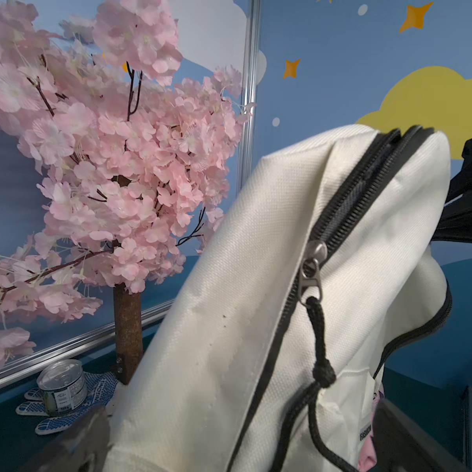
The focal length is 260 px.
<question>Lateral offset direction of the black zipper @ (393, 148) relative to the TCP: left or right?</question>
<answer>It's right for the black zipper @ (393, 148).</answer>
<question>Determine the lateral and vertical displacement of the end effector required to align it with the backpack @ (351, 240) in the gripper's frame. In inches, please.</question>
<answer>It's 2.2 inches to the right and 1.2 inches up in the gripper's frame.</answer>
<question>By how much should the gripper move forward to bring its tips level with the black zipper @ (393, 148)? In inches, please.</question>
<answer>3.1 inches more.</answer>
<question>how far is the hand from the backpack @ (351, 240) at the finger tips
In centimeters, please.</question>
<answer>Distance is 8.7 centimeters.</answer>
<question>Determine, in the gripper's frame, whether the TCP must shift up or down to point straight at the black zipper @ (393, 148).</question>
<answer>It's up.</answer>
